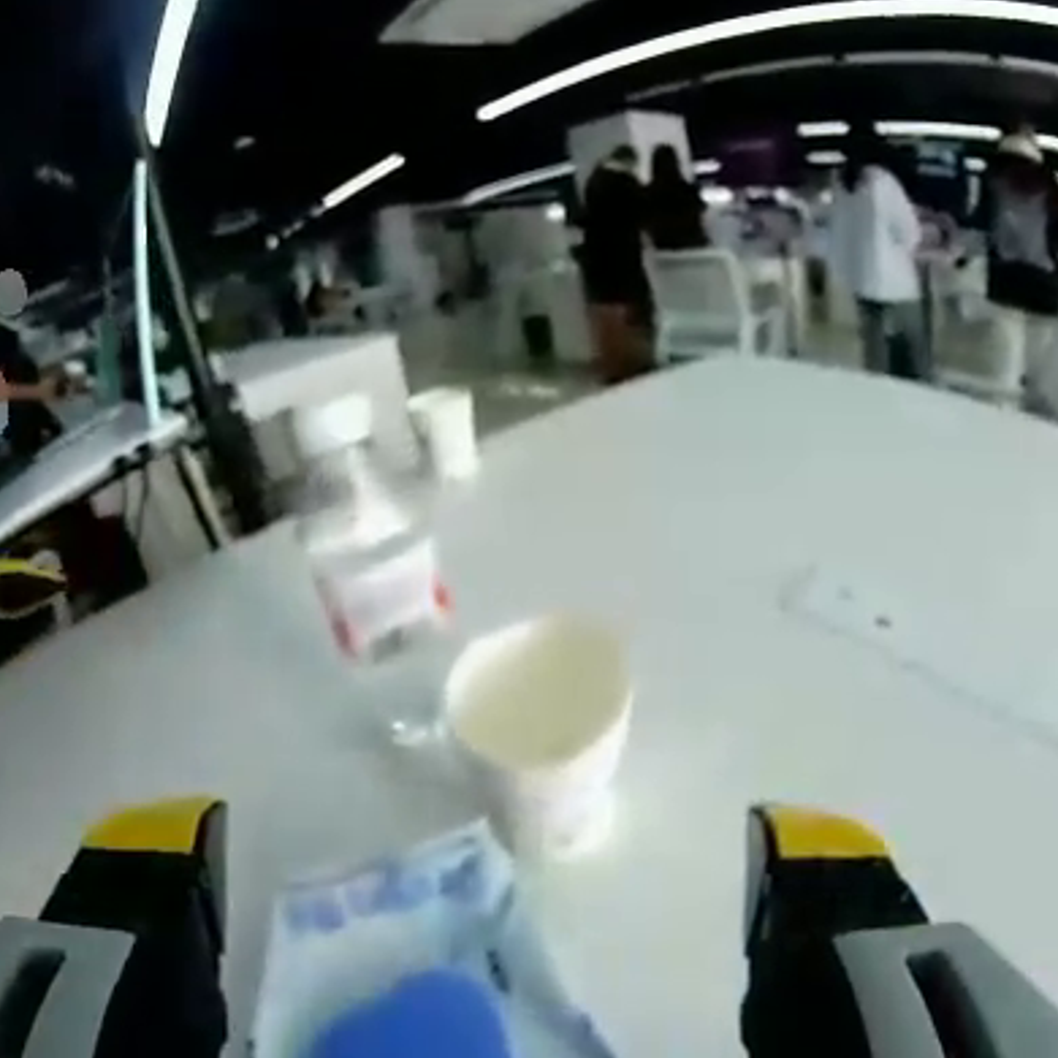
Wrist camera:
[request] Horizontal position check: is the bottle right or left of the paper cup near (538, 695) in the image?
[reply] left
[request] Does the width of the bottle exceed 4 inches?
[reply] No.
